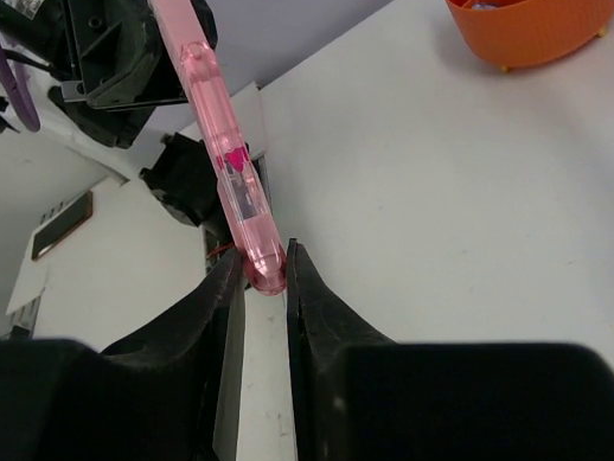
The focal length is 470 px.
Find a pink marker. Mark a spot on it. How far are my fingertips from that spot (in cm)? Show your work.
Where the fingertips would meet: at (267, 256), depth: about 14.9 cm
Pink marker: at (193, 58), depth: about 15.5 cm
Ahead = object depth - fingertip depth = 15.5 - 14.9 = 0.6 cm
Right of the fingertips: about -2.5 cm
Down from the fingertips: about -6.5 cm
Distance = sqrt(ahead^2 + right^2 + down^2) = sqrt(0.6^2 + (-2.5)^2 + (-6.5)^2) = 7.0 cm
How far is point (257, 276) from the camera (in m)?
0.15
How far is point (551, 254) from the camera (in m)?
0.37
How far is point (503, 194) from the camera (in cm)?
41.8
